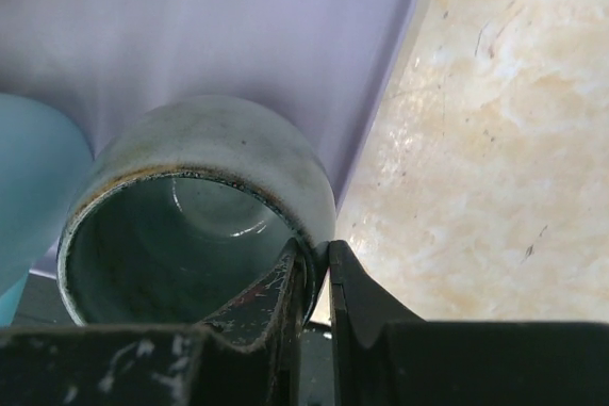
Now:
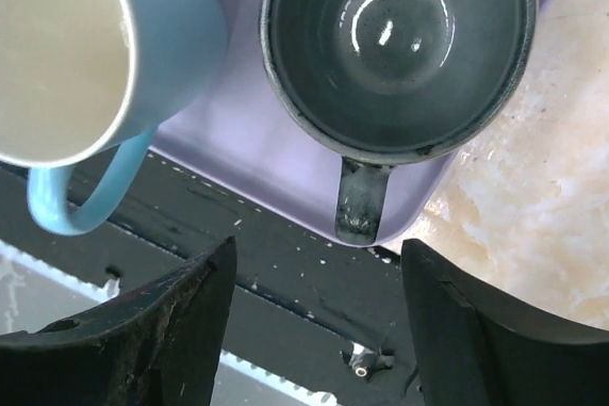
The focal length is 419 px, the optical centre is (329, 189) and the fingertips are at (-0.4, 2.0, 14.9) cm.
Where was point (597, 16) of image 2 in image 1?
[431, 89]
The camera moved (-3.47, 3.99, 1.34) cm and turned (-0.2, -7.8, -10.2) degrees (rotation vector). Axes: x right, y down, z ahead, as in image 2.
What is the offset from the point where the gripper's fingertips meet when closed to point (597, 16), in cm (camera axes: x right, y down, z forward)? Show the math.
Same point in image 1: (431, 89)
Lens distortion: small
With the camera's turn undone = (431, 89) rotated by (0.2, 7.8, 10.2) degrees = (511, 109)
Shift in y = 109 - 16 = 93 px
Pixels from centre = 109 - 189 = -80 px
Depth = (focal length · move down - pixels from centre · move ahead) / shift = (419 · 3.99 - (-80) · 1.34) / 93 = (1671.81 - (-107.2)) / 93 = 1779.01 / 93 = 19.1 cm
Right of the camera ≈ 12.4 cm
Down from the camera ≈ -8.0 cm
Offset = (right, down, depth) - fingertips = (12.4, -8.0, 19.1) - (-0.4, 2.0, 14.9) = (12.8, -10.0, 4.2) cm
Between the fingers? no
